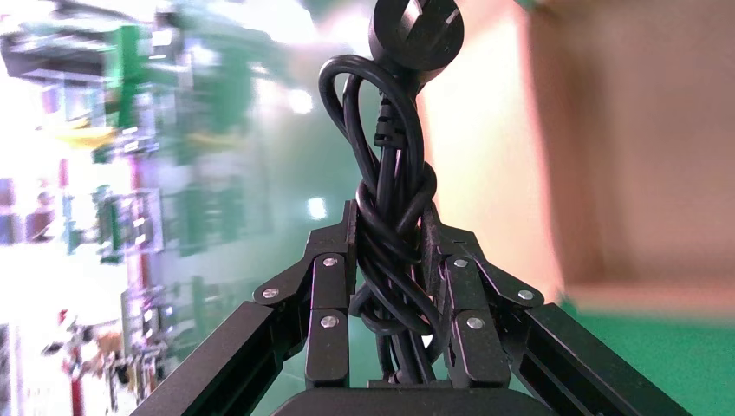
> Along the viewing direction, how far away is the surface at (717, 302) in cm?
Estimated at 25.2 centimeters.
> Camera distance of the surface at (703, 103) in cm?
Estimated at 25.2 centimeters.
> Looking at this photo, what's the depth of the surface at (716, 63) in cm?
24.7 centimeters from the camera.
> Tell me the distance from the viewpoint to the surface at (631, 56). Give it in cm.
Somewhere near 28.3 centimeters.
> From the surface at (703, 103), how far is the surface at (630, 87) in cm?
About 4.7 centimeters.
